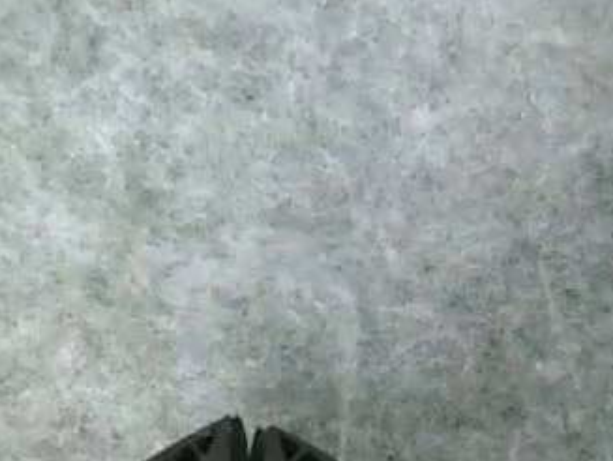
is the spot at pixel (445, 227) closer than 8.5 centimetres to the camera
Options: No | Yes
No
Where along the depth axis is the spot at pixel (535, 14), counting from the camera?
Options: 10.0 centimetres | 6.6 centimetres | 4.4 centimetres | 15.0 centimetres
15.0 centimetres
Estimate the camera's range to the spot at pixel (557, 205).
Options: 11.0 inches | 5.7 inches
5.7 inches
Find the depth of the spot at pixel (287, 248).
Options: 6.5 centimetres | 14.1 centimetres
14.1 centimetres
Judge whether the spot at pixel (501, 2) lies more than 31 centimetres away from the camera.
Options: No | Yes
No
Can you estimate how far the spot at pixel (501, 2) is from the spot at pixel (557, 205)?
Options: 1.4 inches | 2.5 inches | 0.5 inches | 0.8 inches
1.4 inches
